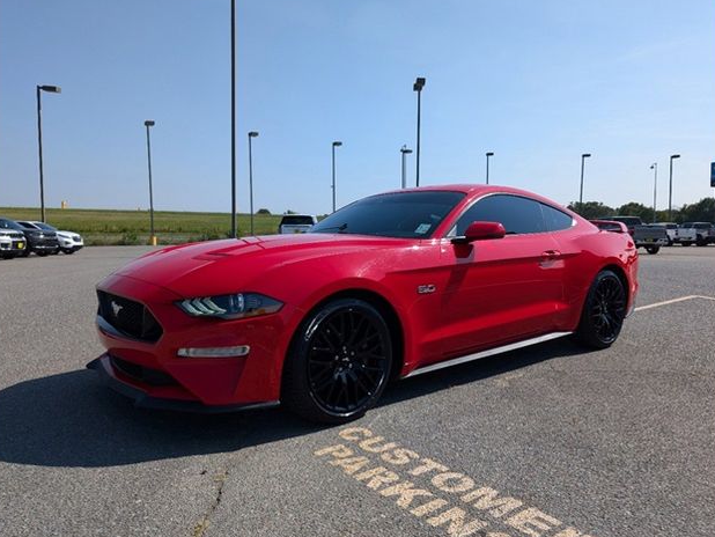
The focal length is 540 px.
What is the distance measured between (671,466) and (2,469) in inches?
129

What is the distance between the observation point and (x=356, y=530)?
217 centimetres

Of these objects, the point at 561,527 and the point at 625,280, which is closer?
the point at 561,527

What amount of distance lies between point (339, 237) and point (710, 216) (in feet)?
269

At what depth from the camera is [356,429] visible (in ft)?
10.5

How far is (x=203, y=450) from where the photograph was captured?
9.42ft

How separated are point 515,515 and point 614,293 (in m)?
3.43

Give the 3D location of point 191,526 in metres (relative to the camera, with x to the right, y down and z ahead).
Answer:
(-0.67, 1.04, 2.18)

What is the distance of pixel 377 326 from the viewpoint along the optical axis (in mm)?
3343

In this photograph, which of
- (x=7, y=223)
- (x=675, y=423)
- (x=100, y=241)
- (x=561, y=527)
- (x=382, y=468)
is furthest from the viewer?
(x=100, y=241)

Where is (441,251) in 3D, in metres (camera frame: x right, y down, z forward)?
(0.58, -0.12, 3.70)

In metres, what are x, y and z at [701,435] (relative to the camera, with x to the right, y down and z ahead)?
(1.98, 0.96, 3.10)

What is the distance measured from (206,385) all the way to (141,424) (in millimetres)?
650

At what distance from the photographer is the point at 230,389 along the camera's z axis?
2.87 metres

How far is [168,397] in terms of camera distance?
9.46 ft

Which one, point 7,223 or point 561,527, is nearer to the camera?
point 561,527

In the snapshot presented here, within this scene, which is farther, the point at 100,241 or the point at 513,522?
the point at 100,241

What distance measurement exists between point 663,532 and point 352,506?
4.13 ft

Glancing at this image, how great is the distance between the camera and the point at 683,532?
7.04ft

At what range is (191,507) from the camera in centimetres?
231

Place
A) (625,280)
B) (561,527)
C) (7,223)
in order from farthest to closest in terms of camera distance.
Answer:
(7,223), (625,280), (561,527)

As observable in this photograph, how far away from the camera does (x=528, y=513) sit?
230 centimetres

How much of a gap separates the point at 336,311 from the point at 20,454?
1.79 m
